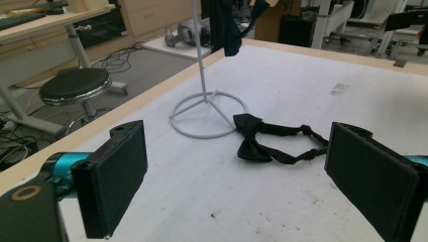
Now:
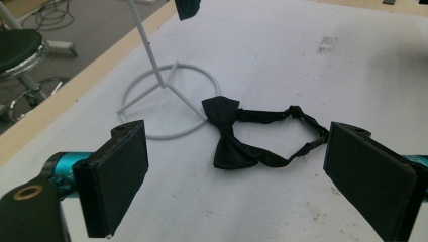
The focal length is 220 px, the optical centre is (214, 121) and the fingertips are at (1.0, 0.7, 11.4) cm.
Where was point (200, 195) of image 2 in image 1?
[224, 176]
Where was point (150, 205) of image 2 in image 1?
[186, 178]
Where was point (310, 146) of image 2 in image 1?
[314, 152]
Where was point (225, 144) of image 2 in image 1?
[247, 143]
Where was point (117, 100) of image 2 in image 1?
[169, 110]
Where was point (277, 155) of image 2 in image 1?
[287, 154]
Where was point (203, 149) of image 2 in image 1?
[230, 147]
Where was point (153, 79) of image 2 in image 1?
[199, 97]
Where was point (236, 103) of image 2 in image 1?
[259, 120]
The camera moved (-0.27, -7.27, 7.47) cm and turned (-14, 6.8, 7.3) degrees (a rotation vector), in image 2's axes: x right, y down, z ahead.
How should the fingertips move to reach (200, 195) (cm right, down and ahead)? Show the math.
Same point in image 1: (224, 176)
Lens distortion: small
Corrected for the turn = (224, 176) rotated by (14, -6.8, -7.3) degrees = (201, 121)
Parallax in y = 121 − 195 = -74 px
Pixels from centre = 121 − 121 = 0 px
Depth = (focal length × move down − pixels from centre × move ahead) ÷ parallax = (220 × (-7.27) − 0 × 7.47) ÷ (-74) = (-1599.4 − 0) ÷ (-74) = -1599.4 ÷ (-74) = 21.6 cm
Right of the camera = (x − centre x) × depth ÷ focal length = (200 − 214) × 21.6 ÷ 220 = -1.4 cm
Down from the camera = (y − centre y) × depth ÷ focal length = (195 − 121) × 21.6 ÷ 220 = 7.3 cm
Offset = (right, down, depth) − fingertips = (-1.4, 7.3, 21.6) − (1.0, 0.7, 11.4) = (-2.4, 6.6, 10.2) cm
Between the fingers? no
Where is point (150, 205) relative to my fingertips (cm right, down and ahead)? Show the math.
Same point in image 1: (186, 178)
Lens distortion: small
Corrected for the turn = (186, 178) rotated by (14, -6.8, -7.3) degrees = (164, 128)
Parallax in y = 128 − 205 = -77 px
Pixels from centre = 128 − 121 = 7 px
Depth = (focal length × move down − pixels from centre × move ahead) ÷ parallax = (220 × (-7.27) − 7 × 7.47) ÷ (-77) = (-1599.4 − 52.29) ÷ (-77) = -1651.69 ÷ (-77) = 21.5 cm
Right of the camera = (x − centre x) × depth ÷ focal length = (150 − 214) × 21.5 ÷ 220 = -6.3 cm
Down from the camera = (y − centre y) × depth ÷ focal length = (205 − 121) × 21.5 ÷ 220 = 8.2 cm
Offset = (right, down, depth) − fingertips = (-6.3, 8.2, 21.5) − (1.0, 0.7, 11.4) = (-7.3, 7.5, 10.1) cm
Between the fingers? no
